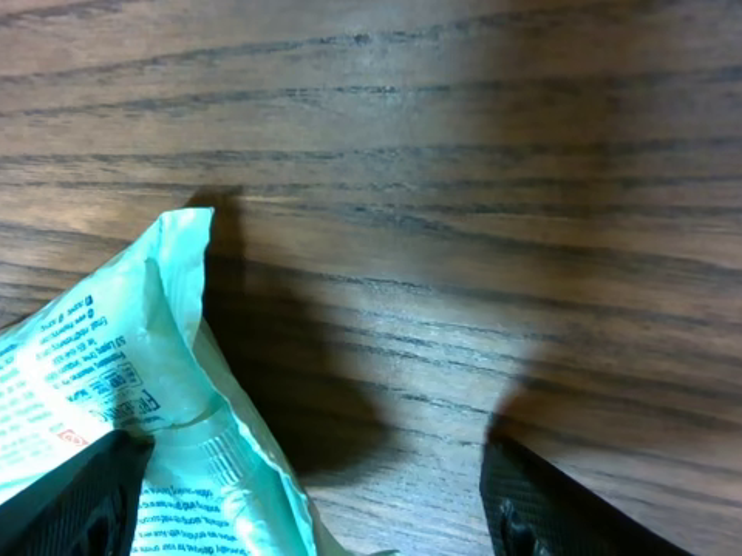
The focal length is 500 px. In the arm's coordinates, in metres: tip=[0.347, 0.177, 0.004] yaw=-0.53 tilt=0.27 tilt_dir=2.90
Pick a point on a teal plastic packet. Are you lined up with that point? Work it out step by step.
Teal plastic packet: at (108, 363)
Going straight down, the gripper lands at: (328, 417)
Error right in the image ~ -0.040 m
Error up in the image ~ 0.016 m
Image right, in the arm's axes = (cos(yaw), sin(yaw)) = (cos(-0.53), sin(-0.53)) = (0.863, -0.506)
Image up, in the arm's axes = (-sin(yaw), cos(yaw)) = (0.506, 0.863)
Move = error right * image right + error up * image up = -0.040 * (0.863, -0.506) + 0.016 * (0.506, 0.863) = (-0.026, 0.034) m
Goal = tip + move = (0.347, 0.177) + (-0.026, 0.034) = (0.321, 0.211) m
Distance to move = sqrt((-0.026)**2 + 0.034**2) = 0.043 m
Lined up (within 0.02 m)? 0.043 >= 0.02, so no
